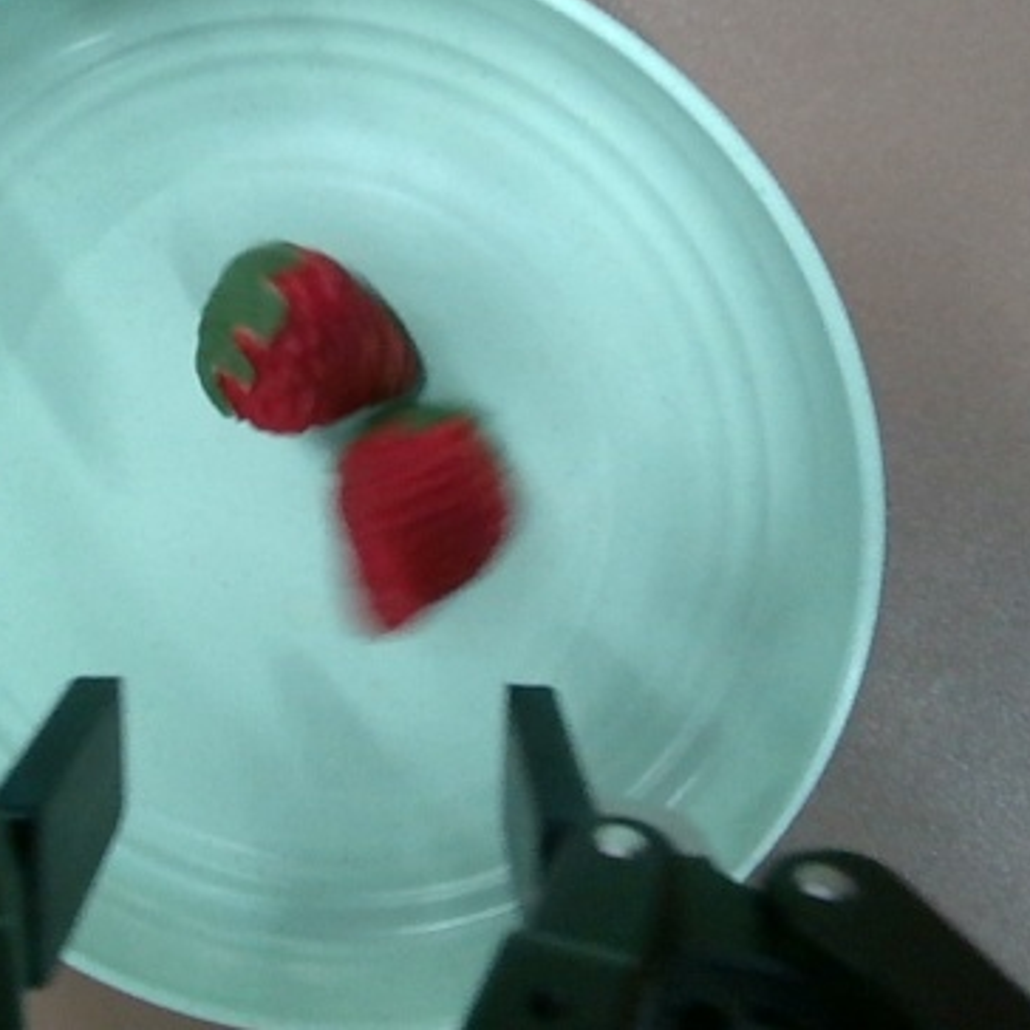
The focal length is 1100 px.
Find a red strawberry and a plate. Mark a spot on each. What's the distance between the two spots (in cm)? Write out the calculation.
Red strawberry: pixel (304, 349), depth ≈ 17.3 cm
Plate: pixel (4, 499), depth ≈ 21.5 cm
Offset across the image ≈ 6.8 cm
Depth offset = 21.5 − 17.3 = 4.2 cm
Total distance = √(offset across the image² + depth offset²) = √(6.8² + 4.2²) = 8.0 cm
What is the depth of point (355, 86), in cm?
18.5
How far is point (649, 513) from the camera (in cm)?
19.2
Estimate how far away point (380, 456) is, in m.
0.186
